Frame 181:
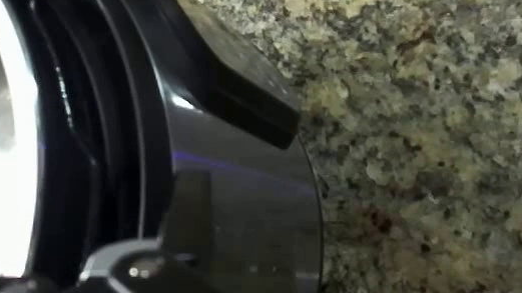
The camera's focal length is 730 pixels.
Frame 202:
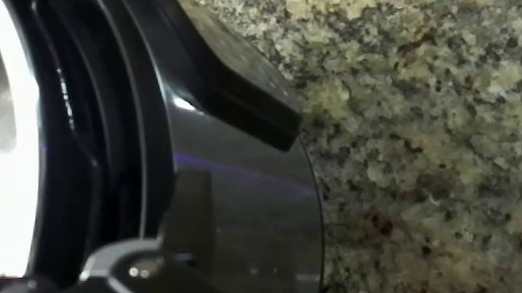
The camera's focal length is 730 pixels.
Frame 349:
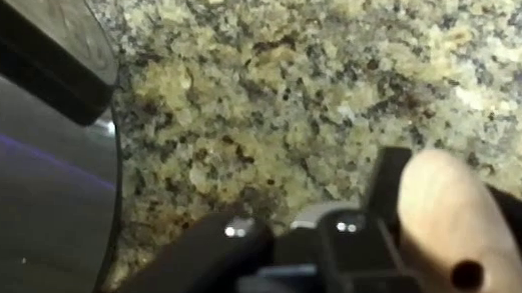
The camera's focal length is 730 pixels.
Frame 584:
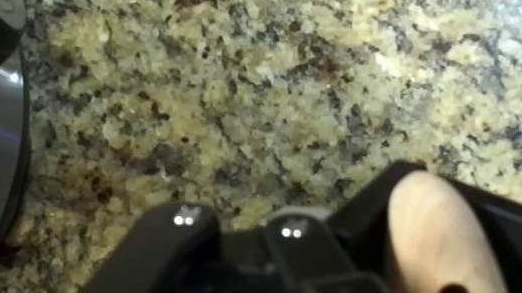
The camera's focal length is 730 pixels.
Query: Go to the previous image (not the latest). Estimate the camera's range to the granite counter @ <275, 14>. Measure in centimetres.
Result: 34.9 cm.
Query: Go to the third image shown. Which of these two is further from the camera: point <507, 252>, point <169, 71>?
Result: Point <169, 71>.
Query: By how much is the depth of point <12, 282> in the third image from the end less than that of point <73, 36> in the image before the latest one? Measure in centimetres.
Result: 14.7 cm.
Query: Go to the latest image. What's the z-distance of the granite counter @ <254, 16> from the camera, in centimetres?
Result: 33.2 cm.
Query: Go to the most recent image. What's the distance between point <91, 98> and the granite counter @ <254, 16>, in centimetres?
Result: 8.2 cm.
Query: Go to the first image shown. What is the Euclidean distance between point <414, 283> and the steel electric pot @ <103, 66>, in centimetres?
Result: 20.4 cm.
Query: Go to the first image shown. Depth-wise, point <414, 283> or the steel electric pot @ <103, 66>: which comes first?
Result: The steel electric pot @ <103, 66>.
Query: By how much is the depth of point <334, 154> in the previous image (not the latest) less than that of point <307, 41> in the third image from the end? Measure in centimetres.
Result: 8.3 cm.
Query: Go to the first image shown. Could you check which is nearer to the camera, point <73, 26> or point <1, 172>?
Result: Point <73, 26>.
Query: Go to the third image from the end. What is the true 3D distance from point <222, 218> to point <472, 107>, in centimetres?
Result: 17.0 cm.
